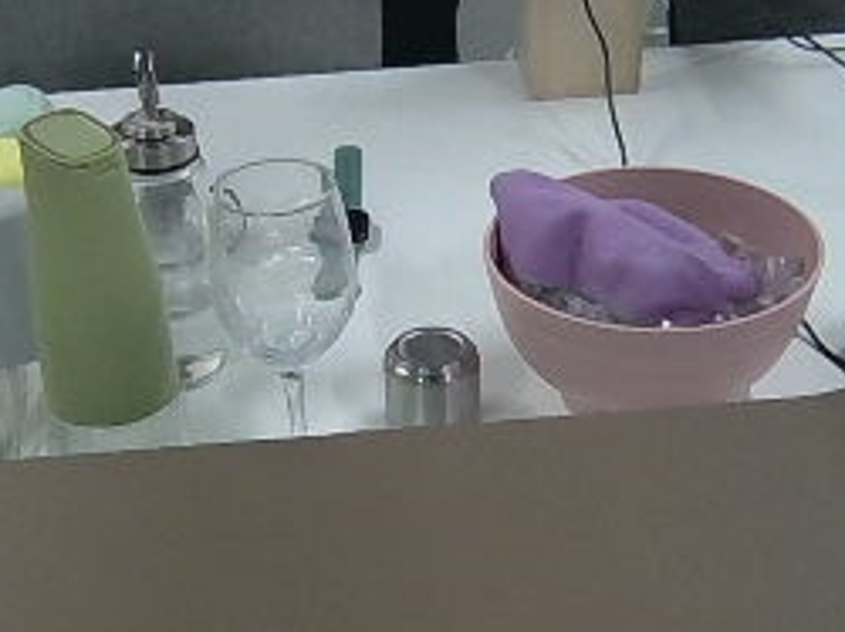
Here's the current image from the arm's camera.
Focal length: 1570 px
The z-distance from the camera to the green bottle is 765 mm.
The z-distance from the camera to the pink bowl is 861 mm.
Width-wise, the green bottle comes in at 55 mm.
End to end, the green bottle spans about 155 mm.
